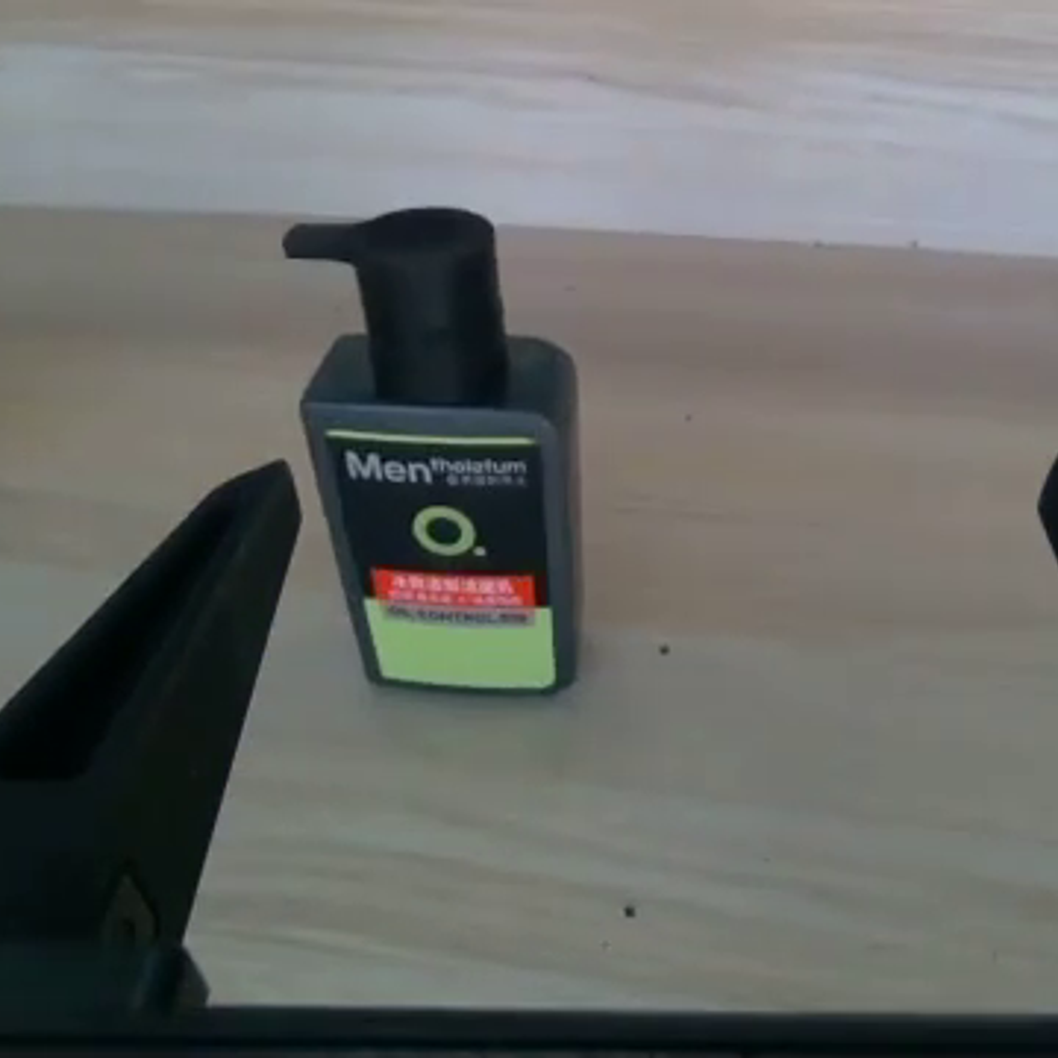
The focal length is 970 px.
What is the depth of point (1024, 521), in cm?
34.9
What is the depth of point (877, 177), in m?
0.462
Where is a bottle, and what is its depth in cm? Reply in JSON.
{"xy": [439, 398], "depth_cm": 20.7}
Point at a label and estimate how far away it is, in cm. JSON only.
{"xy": [439, 495], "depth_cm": 22.6}
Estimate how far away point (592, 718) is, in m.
0.279
